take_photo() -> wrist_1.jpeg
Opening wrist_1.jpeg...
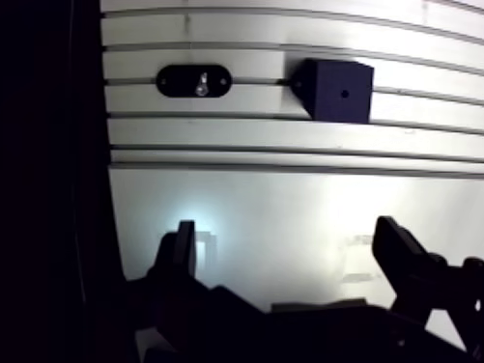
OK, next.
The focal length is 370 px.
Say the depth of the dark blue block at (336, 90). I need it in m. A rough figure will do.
0.44
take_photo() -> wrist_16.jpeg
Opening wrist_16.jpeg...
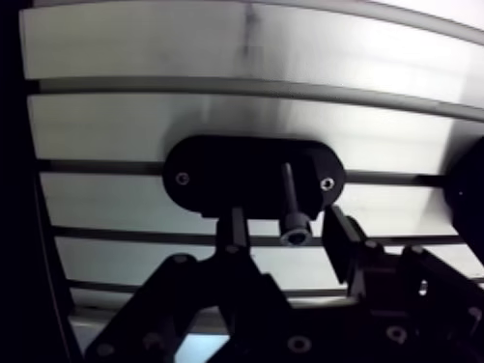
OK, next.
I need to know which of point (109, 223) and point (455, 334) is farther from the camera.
point (109, 223)
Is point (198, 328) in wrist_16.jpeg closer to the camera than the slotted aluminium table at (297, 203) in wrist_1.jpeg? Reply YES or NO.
YES.
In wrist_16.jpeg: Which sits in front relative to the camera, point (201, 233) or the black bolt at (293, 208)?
black bolt at (293, 208)
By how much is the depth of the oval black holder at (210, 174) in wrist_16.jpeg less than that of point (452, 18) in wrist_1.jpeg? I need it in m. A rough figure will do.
0.26
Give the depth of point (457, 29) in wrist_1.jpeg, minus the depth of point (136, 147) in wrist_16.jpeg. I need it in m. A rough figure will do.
0.26
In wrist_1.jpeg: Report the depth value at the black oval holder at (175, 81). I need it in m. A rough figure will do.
0.49
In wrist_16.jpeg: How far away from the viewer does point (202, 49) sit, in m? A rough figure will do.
0.18
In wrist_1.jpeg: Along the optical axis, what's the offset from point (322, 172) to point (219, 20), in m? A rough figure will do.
-0.08
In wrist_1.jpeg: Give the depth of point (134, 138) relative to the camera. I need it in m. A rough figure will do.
0.53
